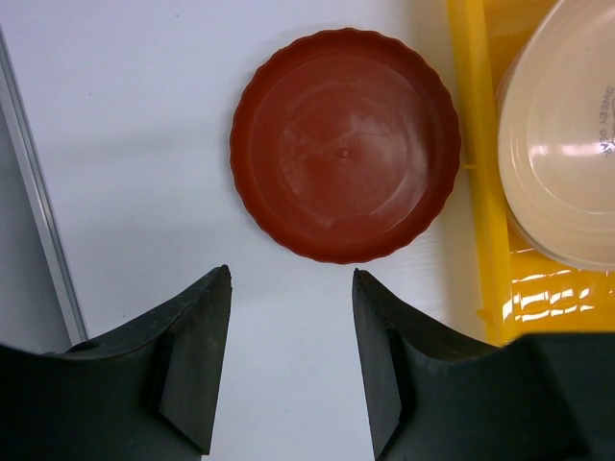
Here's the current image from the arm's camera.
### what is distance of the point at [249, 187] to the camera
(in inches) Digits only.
11.7

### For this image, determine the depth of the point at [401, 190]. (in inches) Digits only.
12.0

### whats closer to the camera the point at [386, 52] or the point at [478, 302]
point at [386, 52]

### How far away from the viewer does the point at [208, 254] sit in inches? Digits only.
12.4

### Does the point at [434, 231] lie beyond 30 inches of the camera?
No.

